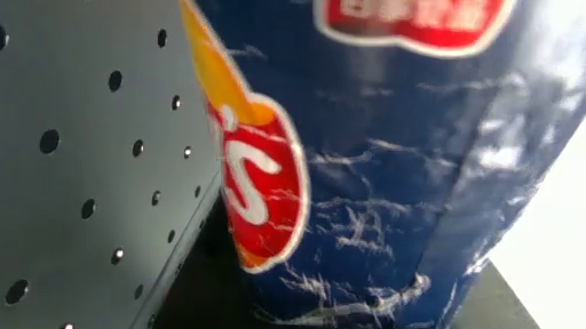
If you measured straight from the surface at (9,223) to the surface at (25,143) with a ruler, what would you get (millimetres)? 16 millimetres
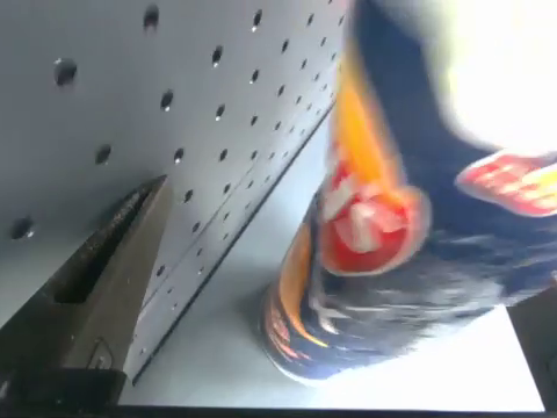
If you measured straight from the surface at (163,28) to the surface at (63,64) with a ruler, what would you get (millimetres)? 25 millimetres
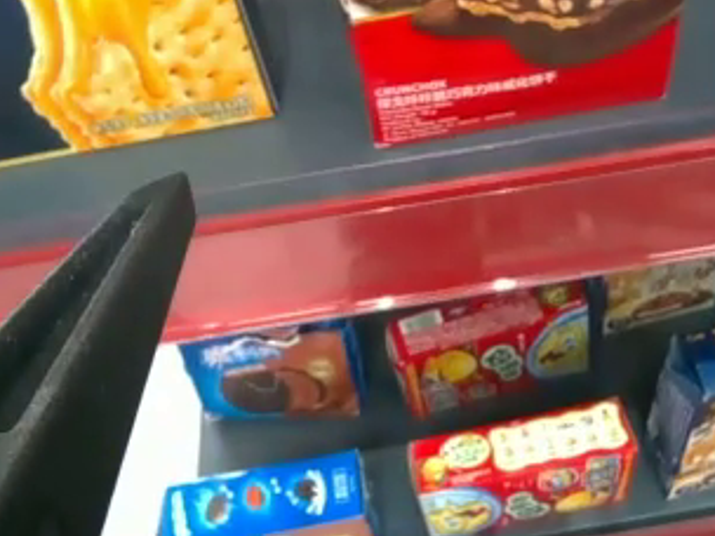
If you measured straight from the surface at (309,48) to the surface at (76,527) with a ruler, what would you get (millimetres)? 207 millimetres
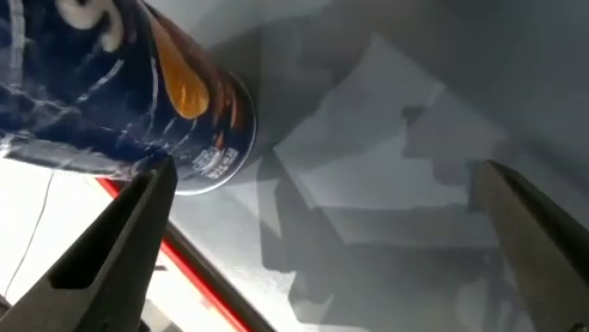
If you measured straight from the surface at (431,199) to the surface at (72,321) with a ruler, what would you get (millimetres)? 172 millimetres
